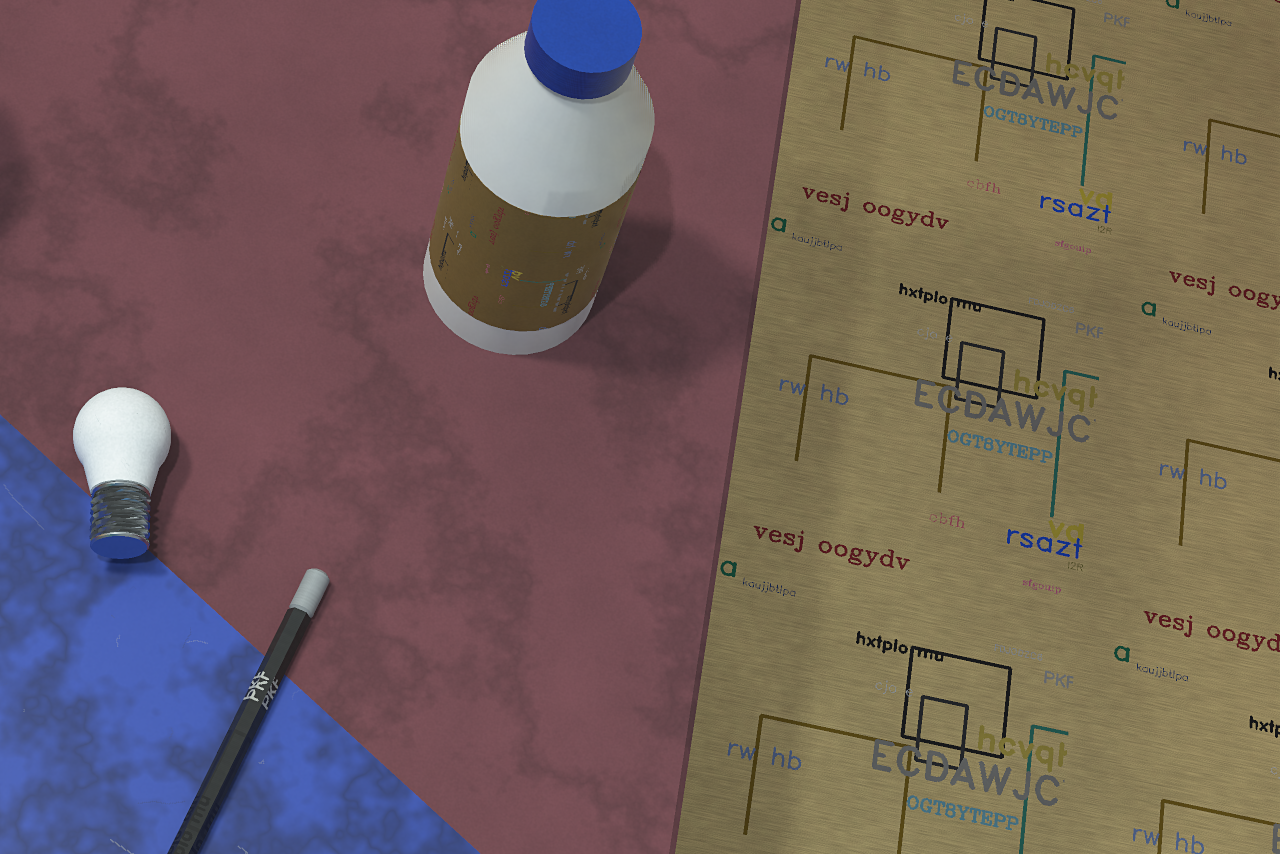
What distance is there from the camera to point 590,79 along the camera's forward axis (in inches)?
32.89

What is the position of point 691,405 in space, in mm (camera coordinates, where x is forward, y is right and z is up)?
(951, 16, 7)

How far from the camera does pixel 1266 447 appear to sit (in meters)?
1.877

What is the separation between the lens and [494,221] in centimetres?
88.6

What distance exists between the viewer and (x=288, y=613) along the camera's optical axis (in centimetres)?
89.0

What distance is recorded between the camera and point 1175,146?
1.966 m

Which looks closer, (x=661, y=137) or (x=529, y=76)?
(x=529, y=76)

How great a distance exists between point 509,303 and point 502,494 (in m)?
0.056

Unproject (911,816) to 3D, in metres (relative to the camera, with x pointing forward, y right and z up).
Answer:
(1.725, 0.149, -0.214)

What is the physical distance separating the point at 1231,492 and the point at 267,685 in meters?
1.082

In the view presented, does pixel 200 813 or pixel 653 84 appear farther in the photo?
pixel 653 84

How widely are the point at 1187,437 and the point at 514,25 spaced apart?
37.47 inches

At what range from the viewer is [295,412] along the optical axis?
92.5 cm

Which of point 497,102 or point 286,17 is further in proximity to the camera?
point 286,17

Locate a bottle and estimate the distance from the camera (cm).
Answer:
(540, 177), 86.1 cm

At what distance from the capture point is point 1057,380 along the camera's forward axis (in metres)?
1.871

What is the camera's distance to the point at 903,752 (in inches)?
68.58

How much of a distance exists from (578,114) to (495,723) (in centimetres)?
17.6
